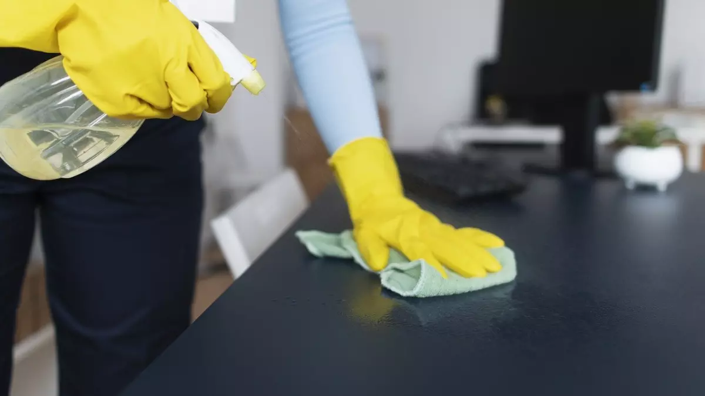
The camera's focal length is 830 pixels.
(1) Next: pixel (558, 51) or the microfiber cloth @ (410, 270), which is closer to the camera?
Solution: The microfiber cloth @ (410, 270).
(2) What's the depth to the keyboard @ (457, 178)?
Solution: Around 1.60m.
(3) From the camera's point of view, is the yellow rubber glove @ (403, 216) or the monitor stand @ (577, 139) farther away?
Solution: The monitor stand.
(4) Camera-to-pixel (371, 240) range?
Solution: Around 1.10m.
(5) Estimate how far from the lens pixel (16, 223) is.
Solution: Around 1.17m.
(6) I'm wondering how far pixel (371, 240) is from the keyboard @ (457, 178).
Solution: Around 0.53m.
(7) Checking: how far is the yellow rubber glove @ (403, 216) from the microfiber cloth @ (410, 270)?
Solution: Around 0.11m.
(8) how far away is the monitor stand @ (577, 139) from pixel (346, 131)
Solution: Around 0.89m.
